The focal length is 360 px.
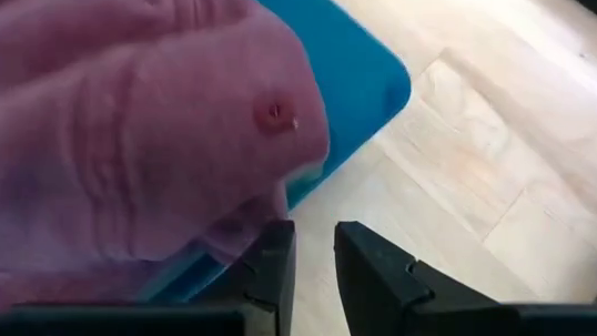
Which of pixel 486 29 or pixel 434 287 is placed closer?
pixel 434 287

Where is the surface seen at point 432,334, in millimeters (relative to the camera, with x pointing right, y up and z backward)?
(19, -24, -53)

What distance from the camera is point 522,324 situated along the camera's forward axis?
0.122 ft

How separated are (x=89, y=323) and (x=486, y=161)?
23.7 cm

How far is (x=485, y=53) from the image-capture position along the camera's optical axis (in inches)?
10.13

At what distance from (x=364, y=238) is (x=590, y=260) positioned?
0.654 feet

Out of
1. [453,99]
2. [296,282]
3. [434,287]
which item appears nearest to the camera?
[434,287]

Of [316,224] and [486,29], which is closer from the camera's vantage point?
[316,224]

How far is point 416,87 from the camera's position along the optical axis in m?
0.239

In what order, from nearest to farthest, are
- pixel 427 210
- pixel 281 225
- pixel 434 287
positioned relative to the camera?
pixel 434 287
pixel 281 225
pixel 427 210

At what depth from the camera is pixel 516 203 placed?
0.722ft

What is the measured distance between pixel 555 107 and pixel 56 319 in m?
0.296

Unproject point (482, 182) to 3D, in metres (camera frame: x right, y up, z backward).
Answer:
(0.110, -0.009, -0.222)

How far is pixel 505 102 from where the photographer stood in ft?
0.803

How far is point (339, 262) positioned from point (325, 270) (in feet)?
0.311

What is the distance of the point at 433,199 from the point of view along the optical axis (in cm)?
21.3

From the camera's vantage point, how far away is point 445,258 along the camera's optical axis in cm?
20.1

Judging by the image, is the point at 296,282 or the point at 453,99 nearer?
the point at 296,282

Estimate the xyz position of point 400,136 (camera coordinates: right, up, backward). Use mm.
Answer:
(62, 19, -225)

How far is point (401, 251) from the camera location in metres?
0.083

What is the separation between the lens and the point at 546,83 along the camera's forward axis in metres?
0.255

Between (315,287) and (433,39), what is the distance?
7.37 inches
